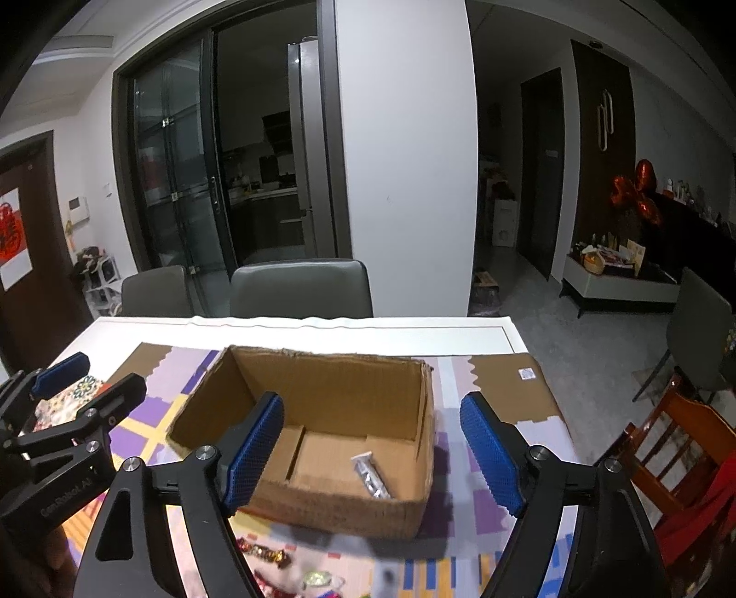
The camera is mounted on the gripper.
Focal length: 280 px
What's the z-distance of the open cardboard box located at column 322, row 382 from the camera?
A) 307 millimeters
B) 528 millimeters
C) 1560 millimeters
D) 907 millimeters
A)
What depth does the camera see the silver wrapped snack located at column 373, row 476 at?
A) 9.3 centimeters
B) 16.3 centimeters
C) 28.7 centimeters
C)
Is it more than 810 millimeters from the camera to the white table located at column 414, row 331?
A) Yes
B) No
B)
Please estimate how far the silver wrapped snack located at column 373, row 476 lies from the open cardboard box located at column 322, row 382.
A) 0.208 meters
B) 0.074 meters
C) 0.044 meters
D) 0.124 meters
D)
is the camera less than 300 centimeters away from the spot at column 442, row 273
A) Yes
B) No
A)
